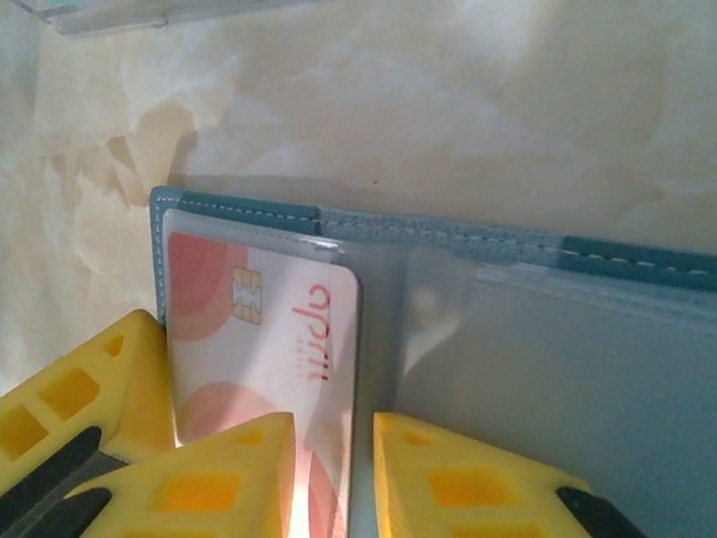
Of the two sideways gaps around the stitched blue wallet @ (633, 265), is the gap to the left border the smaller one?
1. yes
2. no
2
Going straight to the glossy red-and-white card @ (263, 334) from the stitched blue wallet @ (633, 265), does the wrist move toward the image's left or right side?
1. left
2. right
1
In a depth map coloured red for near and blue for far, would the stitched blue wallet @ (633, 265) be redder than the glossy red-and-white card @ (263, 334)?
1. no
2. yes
2
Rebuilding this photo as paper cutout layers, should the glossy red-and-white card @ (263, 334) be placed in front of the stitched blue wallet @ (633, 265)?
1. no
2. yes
1
